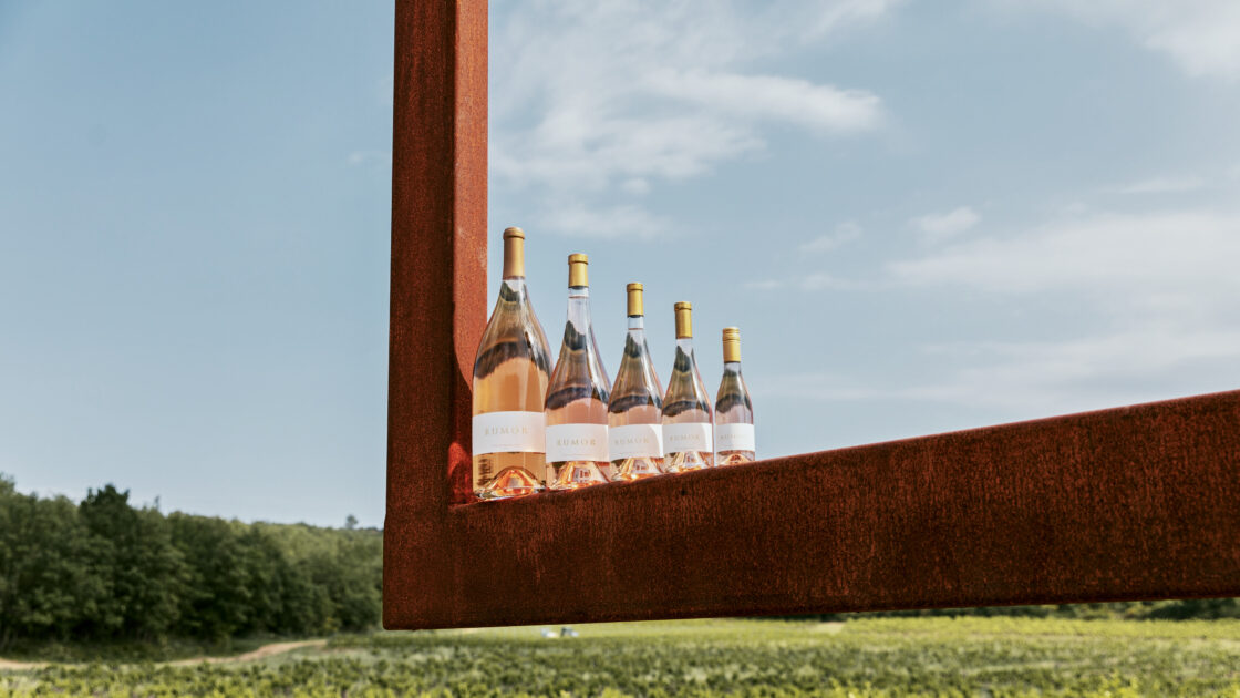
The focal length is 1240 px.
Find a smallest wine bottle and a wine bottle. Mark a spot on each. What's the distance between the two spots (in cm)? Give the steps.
Smallest wine bottle: at (733, 408), depth ≈ 229.1 cm
Wine bottle: at (512, 389), depth ≈ 225.8 cm
Offset across the image ≈ 41.0 cm
Depth offset = 229.1 - 225.8 = 3.3 cm
Distance = sqrt(offset across the image^2 + depth offset^2) = sqrt(41.0^2 + 3.3^2) = 41.1 cm
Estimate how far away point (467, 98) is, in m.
2.522
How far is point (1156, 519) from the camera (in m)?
1.527
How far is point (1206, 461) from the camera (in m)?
1.498
